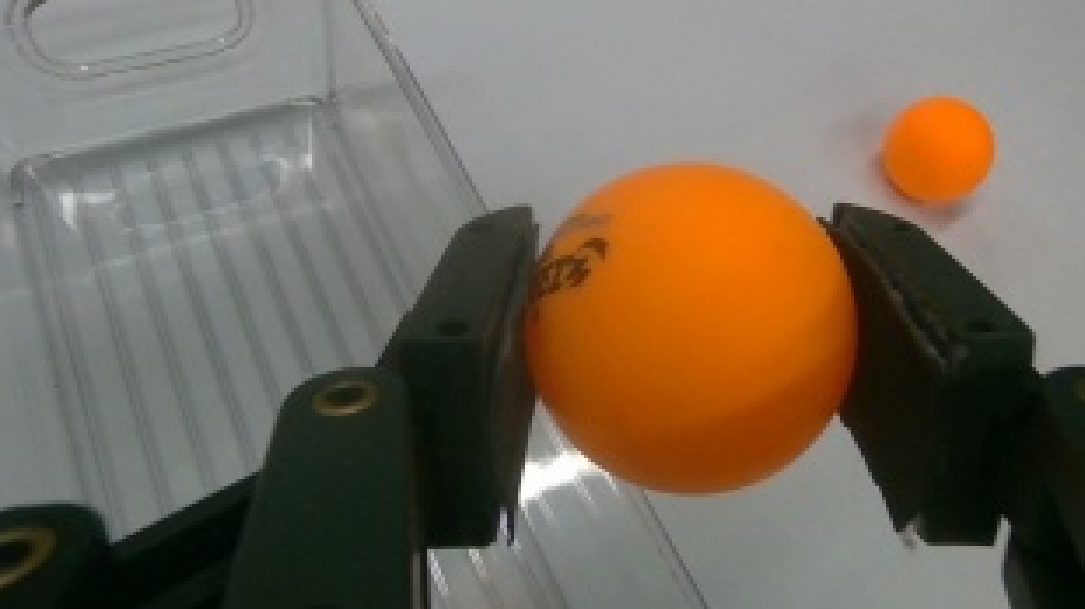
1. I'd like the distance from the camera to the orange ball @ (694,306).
~6.8 cm.
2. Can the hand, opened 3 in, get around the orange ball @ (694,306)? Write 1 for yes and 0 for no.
1
